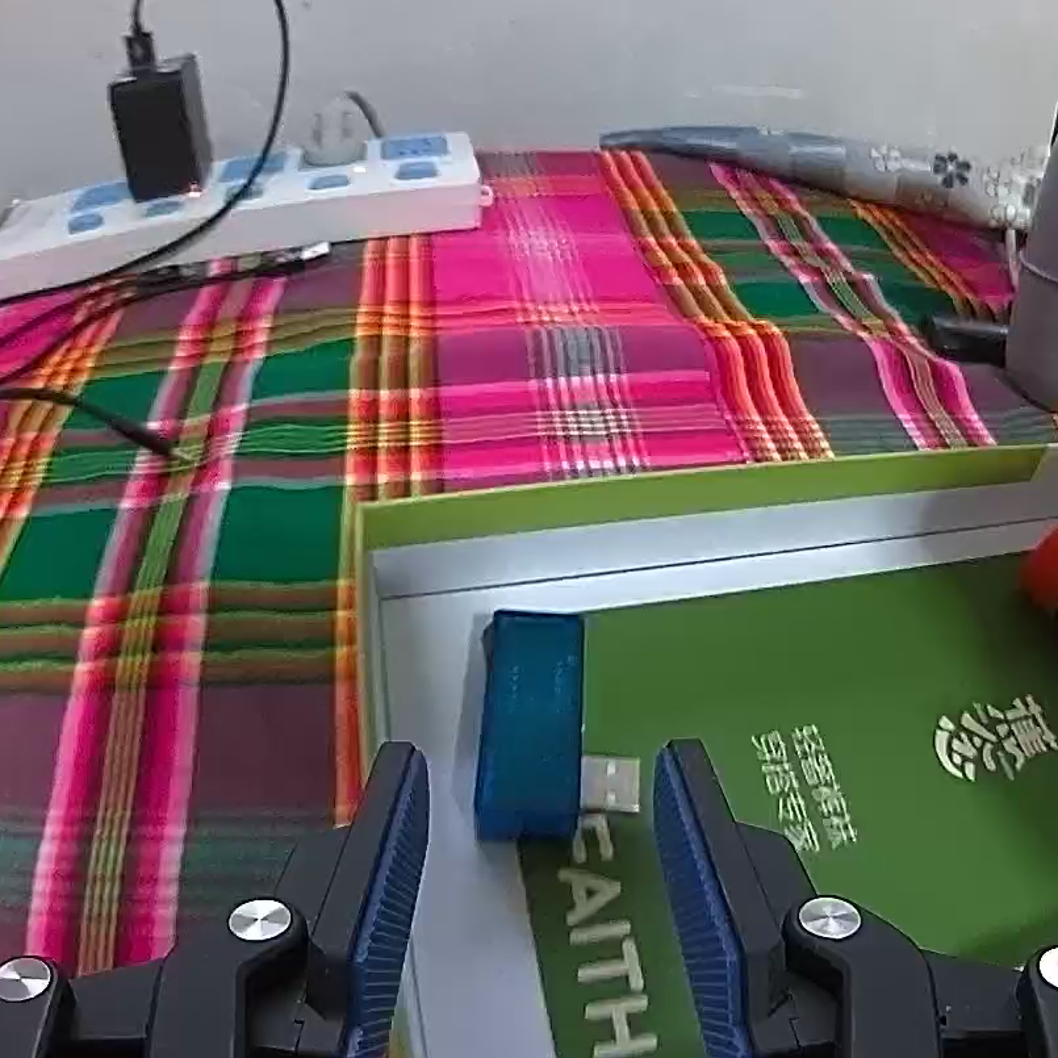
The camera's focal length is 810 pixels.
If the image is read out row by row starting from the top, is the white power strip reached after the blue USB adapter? No
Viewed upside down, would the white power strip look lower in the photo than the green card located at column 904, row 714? Yes
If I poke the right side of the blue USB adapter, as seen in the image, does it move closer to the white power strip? Yes
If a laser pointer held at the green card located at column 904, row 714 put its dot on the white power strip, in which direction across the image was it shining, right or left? Left
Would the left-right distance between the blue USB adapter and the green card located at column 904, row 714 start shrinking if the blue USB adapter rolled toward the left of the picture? No
